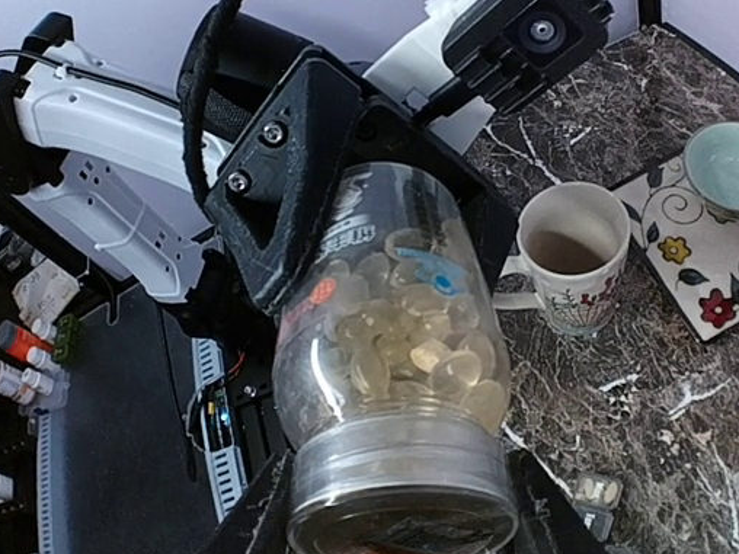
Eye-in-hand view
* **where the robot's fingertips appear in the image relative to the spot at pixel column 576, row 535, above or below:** above
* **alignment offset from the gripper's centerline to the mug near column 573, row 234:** 15.4cm to the right; 10.6cm down
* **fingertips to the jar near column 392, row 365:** 0.2cm to the left; 3.0cm up; 0.2cm forward
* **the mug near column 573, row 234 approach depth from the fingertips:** 31.7cm
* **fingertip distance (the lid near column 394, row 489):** 3.2cm
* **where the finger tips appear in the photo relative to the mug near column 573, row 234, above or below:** below
